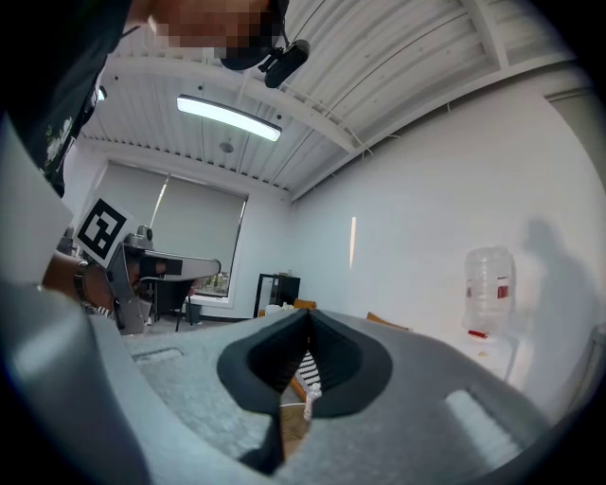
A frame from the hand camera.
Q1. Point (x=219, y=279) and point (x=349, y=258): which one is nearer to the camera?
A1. point (x=349, y=258)

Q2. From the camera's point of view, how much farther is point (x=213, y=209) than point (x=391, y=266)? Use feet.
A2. 4.9 ft

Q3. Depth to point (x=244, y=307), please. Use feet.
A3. 8.3 ft

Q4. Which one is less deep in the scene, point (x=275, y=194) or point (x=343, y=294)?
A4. point (x=343, y=294)

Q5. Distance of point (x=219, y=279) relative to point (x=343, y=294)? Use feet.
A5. 7.9 ft

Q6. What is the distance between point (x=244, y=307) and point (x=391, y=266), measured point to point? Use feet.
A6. 8.8 ft

